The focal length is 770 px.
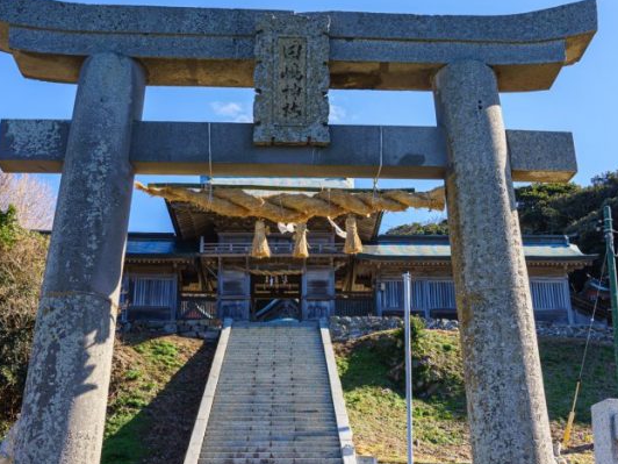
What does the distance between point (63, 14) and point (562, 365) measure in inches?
864

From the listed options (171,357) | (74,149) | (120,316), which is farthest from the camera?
(120,316)

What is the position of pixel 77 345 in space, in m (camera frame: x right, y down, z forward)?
(-1.94, 0.96, 6.40)

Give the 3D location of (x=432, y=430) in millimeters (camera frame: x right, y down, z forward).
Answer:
(3361, 5400, 20686)

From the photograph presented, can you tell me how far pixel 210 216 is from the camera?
30436mm

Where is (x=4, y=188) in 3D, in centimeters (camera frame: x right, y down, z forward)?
(-1269, -178, 3199)

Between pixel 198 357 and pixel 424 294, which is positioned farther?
pixel 424 294

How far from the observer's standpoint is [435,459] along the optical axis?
721 inches

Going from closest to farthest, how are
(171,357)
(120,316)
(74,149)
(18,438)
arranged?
1. (18,438)
2. (74,149)
3. (171,357)
4. (120,316)

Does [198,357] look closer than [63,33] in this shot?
No

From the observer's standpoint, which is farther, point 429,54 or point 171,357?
point 171,357

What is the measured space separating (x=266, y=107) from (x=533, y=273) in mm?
25330

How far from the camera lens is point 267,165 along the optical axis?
778cm

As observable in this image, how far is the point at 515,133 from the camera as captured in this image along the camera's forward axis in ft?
25.8

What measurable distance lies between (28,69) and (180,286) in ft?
78.9

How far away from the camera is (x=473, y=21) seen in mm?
8201

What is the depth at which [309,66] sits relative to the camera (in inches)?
315

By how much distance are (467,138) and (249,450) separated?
9.99 meters

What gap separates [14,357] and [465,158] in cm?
1495

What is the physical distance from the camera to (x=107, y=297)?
677 centimetres

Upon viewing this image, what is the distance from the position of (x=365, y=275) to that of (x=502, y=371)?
26038mm

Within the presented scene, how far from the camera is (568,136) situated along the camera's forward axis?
310 inches

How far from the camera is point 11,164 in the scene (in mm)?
7477
